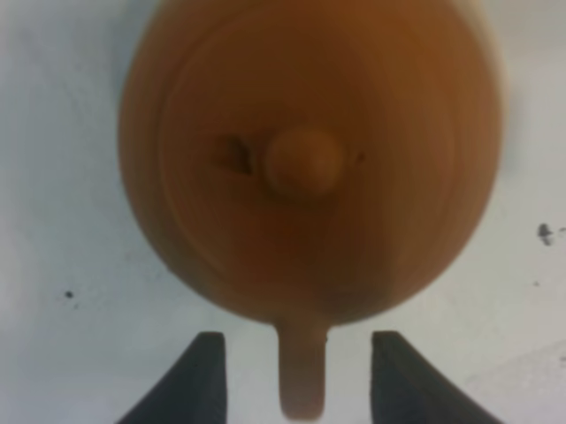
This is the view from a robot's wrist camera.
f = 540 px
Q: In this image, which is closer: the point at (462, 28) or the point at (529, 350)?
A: The point at (462, 28)
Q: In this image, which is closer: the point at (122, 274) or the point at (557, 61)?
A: The point at (557, 61)
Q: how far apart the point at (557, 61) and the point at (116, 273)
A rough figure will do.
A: 15 cm
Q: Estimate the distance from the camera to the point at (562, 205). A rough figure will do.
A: 16 cm
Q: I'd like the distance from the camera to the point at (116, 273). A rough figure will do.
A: 19 cm
